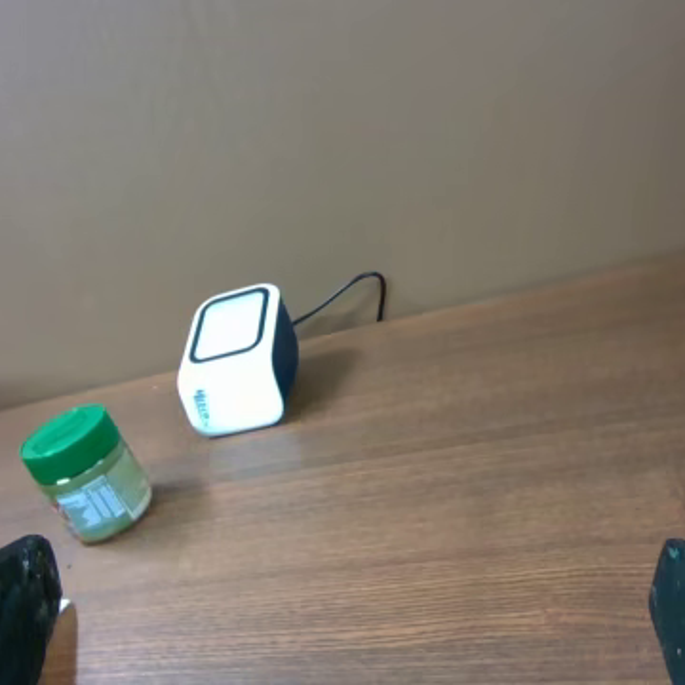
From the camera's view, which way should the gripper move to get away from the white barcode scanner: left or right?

Right.

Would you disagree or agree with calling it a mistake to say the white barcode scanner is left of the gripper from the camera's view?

Disagree.

